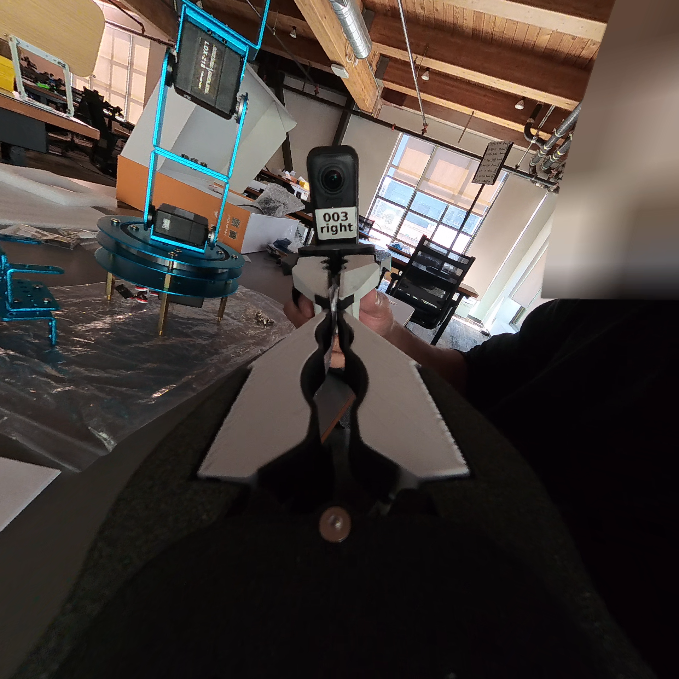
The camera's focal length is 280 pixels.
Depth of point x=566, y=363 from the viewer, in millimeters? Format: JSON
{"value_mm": 252}
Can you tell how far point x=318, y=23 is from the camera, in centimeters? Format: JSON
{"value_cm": 337.7}
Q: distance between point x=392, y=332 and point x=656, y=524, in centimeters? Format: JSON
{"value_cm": 25.1}
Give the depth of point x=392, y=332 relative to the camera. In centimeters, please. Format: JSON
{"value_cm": 35.4}
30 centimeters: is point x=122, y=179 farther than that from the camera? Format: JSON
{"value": true}
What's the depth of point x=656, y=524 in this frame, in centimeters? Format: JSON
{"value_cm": 15.5}
